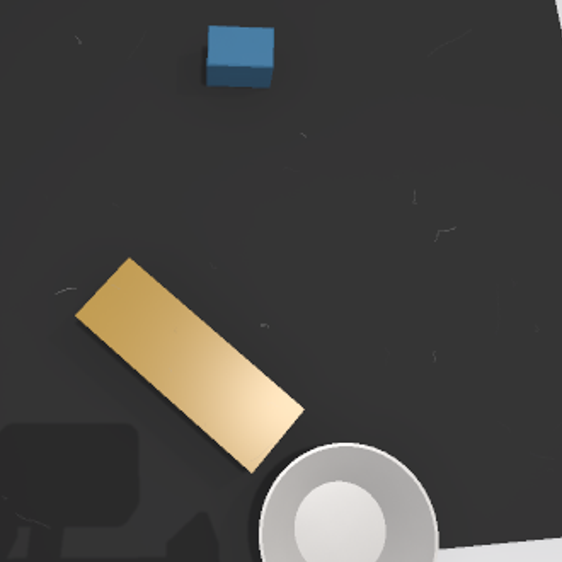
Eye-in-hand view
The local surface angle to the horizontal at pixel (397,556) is 50 deg.
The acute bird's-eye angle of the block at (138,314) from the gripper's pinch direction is 41 deg.
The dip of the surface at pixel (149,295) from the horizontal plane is 0 deg.
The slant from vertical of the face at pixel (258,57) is 88 deg.
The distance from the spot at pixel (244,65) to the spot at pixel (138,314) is 6.1 in.
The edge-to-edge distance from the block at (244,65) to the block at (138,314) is 4.8 in.
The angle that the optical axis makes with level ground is 76 deg.
